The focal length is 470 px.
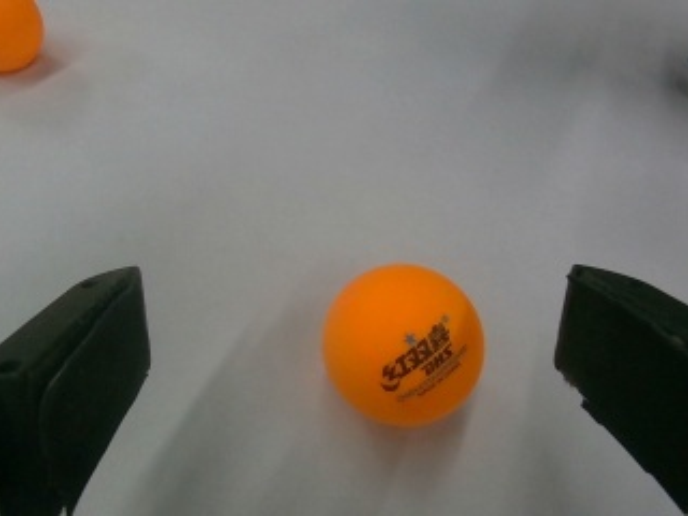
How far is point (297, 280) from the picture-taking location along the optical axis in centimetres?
15.4

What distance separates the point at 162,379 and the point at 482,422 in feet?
0.300

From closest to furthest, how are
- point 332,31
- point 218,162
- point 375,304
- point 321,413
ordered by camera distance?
point 375,304
point 321,413
point 218,162
point 332,31

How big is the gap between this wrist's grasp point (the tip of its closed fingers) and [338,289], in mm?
41

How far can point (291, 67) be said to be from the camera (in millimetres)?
228

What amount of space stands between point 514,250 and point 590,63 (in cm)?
16.3

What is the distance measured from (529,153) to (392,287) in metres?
0.139

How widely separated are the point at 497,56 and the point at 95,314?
0.848 ft

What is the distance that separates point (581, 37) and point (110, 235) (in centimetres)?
29.2

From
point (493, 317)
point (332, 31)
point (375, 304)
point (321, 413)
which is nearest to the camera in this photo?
point (375, 304)

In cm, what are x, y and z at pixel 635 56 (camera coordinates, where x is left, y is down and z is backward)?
(-17.0, -11.8, -28.8)

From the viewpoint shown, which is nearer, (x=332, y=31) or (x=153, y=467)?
(x=153, y=467)

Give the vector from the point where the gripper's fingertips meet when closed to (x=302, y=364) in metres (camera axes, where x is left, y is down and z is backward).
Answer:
(0.012, 0.024, -0.023)

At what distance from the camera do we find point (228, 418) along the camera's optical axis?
124mm

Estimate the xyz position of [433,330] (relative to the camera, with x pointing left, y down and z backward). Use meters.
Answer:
(-0.019, 0.016, -0.104)

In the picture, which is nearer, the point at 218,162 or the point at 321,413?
the point at 321,413

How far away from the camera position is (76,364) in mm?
64

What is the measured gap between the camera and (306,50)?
0.239m

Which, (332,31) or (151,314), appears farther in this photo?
(332,31)

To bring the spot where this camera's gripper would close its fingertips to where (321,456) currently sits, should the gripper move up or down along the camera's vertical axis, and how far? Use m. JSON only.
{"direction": "down", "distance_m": 0.045}

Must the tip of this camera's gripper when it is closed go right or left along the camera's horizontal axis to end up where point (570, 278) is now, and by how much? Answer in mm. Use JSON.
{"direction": "right", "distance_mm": 43}

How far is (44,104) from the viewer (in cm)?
18.5

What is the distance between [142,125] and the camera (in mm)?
187

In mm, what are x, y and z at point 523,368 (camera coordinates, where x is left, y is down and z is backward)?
(-55, 34, -149)

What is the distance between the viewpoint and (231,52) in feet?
0.749

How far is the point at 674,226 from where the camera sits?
202mm

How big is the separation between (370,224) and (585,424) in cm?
9.2
